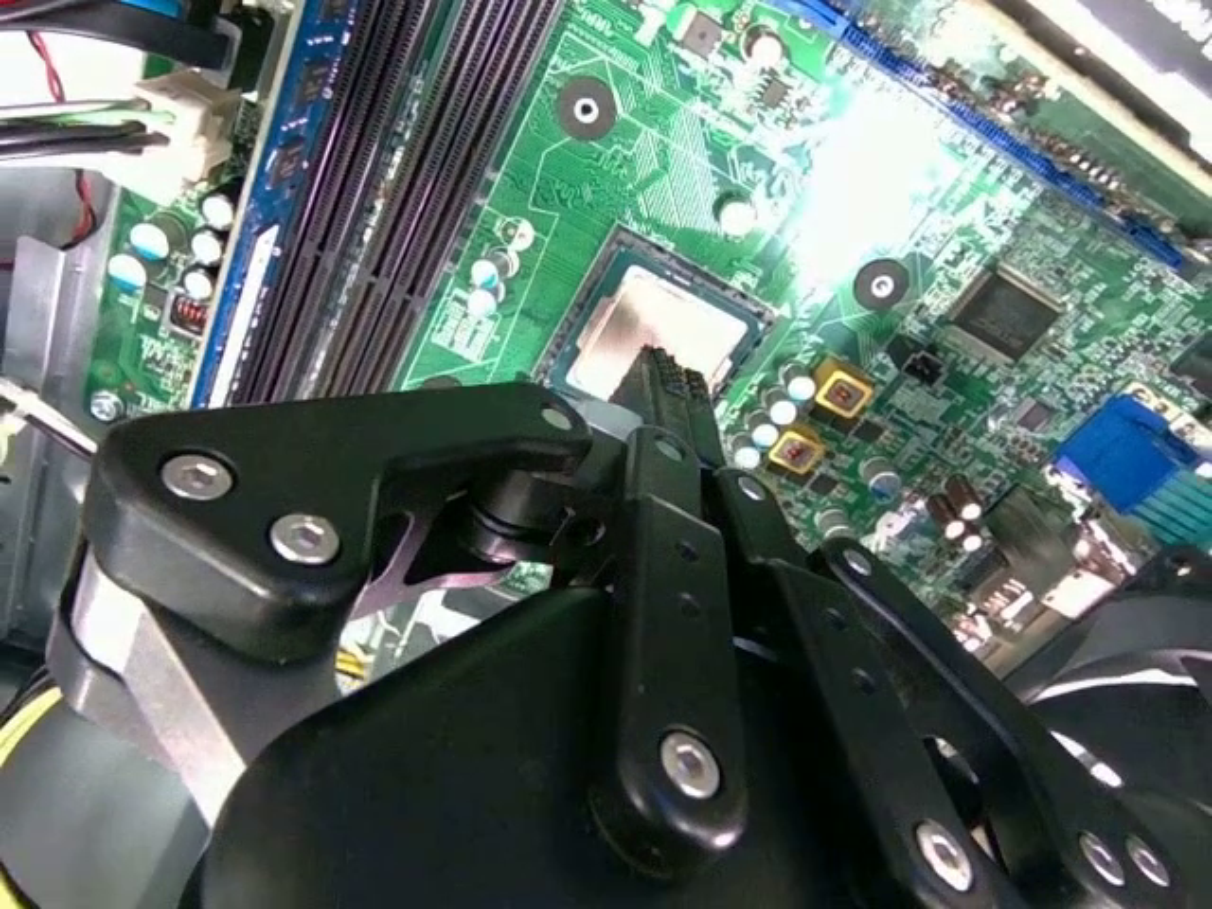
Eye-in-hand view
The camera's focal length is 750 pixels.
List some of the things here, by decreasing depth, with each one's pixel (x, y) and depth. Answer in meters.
green motherboard: [150, 330]; 0.177 m
green motherboard: [758, 167]; 0.155 m
blue RAM stick: [273, 188]; 0.137 m
white power connector: [199, 116]; 0.133 m

